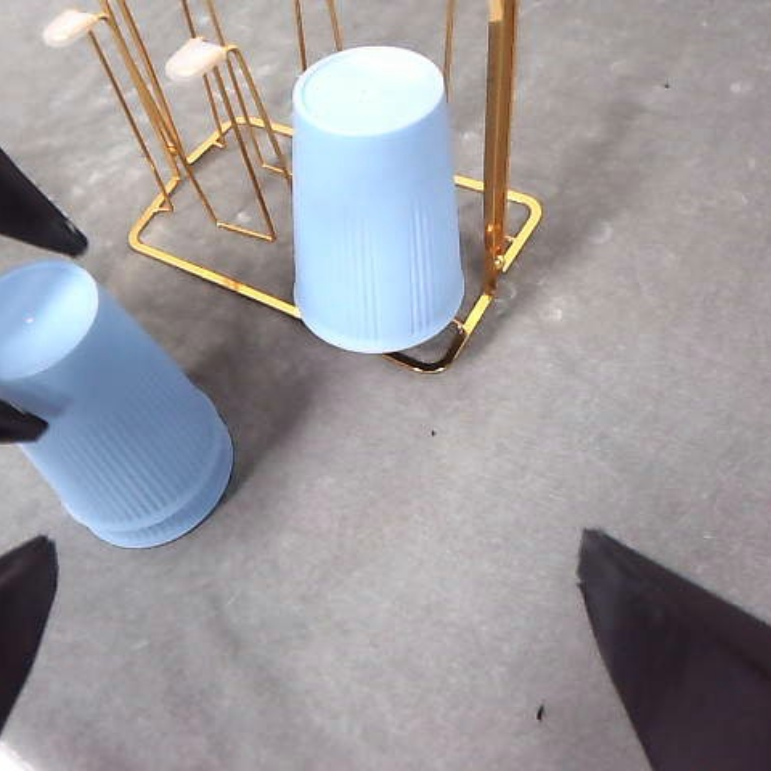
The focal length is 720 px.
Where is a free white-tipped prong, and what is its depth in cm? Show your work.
Pixel: (191, 60)
Endpoints: (168, 74), (219, 44)
Size in pixels = sqrt((219 - 168)**2 + (74 - 44)**2) = 59 px
True size ~ 2.6 cm
Depth = focal length * true size / size in pixels = 720 * 2.6 / 59 = 31.7 cm
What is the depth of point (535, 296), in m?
0.379
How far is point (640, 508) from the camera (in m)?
0.312
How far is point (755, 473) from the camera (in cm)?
31.0
